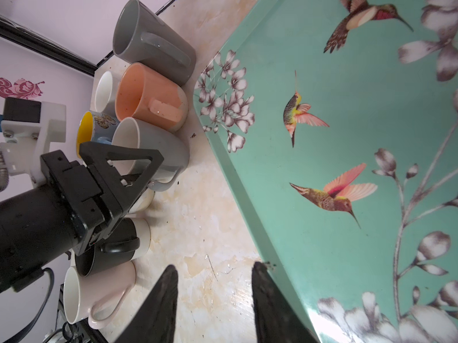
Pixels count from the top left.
To push the black mug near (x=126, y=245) off the nearer of the photo's left and right edges, which side of it do I poke, right or left?
Right

Looking at this photo's reflection in a mirror, which side of the picture is the black mug on, left or right?
Right

Would the tray near (x=394, y=278) be cut away before the middle if you cropped the photo bit by bit from its left side?
No

